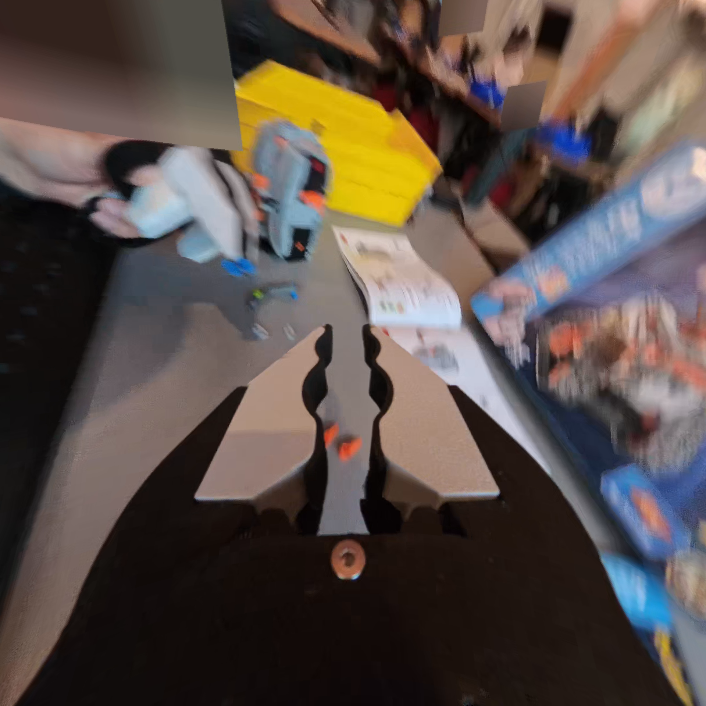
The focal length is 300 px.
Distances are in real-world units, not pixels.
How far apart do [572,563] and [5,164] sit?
0.358 metres

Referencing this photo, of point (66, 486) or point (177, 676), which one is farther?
point (66, 486)

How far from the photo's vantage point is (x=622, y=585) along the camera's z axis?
8.62 inches

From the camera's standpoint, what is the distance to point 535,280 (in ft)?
1.040

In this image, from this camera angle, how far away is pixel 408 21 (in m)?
3.407

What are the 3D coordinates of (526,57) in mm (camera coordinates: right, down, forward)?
(1249, -2133, 2138)

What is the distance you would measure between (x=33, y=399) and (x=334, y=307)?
231 mm

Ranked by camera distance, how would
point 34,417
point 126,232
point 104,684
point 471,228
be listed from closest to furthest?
1. point 104,684
2. point 34,417
3. point 126,232
4. point 471,228

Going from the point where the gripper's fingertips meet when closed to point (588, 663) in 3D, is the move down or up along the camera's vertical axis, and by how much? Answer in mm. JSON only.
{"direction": "down", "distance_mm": 55}

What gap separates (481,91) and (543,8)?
0.508 meters

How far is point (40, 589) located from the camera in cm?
13.7

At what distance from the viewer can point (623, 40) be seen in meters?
2.291

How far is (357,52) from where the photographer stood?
4.014 feet

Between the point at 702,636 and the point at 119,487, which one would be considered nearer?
the point at 119,487

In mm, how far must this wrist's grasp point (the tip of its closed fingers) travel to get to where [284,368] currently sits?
58

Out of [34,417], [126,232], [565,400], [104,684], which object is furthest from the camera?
[565,400]

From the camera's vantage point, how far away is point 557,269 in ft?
0.997

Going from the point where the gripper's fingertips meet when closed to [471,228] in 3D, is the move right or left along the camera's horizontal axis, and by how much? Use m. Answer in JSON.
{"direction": "right", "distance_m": 0.238}

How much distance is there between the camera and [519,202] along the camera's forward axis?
129.59 inches

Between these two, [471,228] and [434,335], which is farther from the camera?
[471,228]

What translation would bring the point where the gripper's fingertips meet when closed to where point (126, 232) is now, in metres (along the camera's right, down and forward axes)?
(-0.168, -0.077, 0.069)

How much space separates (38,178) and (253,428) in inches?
10.72

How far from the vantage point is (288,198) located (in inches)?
10.80

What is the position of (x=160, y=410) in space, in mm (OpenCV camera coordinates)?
(-130, 39, 199)

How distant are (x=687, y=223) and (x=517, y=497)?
13.01 inches

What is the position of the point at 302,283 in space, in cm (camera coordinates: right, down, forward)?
(-5.5, -7.5, 32.2)

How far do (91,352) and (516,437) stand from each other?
1.170 feet
